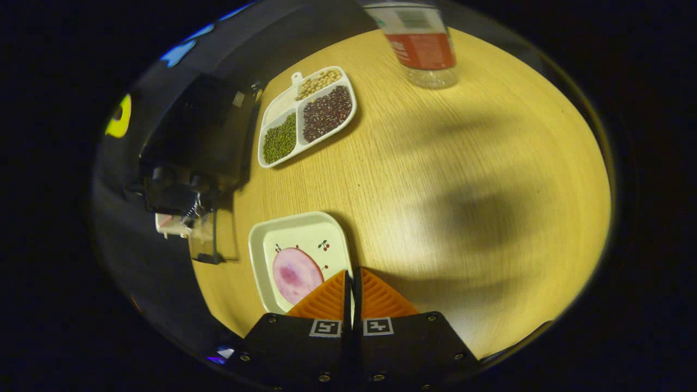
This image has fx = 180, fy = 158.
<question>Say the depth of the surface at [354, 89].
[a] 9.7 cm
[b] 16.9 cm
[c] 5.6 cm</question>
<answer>b</answer>
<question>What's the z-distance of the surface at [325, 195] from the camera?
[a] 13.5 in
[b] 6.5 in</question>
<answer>b</answer>
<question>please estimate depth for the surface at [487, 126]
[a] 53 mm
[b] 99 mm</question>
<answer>b</answer>
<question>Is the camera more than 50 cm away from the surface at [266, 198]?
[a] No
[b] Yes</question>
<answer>a</answer>
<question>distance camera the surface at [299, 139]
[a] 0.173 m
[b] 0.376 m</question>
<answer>a</answer>
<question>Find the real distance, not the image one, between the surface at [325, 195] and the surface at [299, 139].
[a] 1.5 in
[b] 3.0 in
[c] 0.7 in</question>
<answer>b</answer>
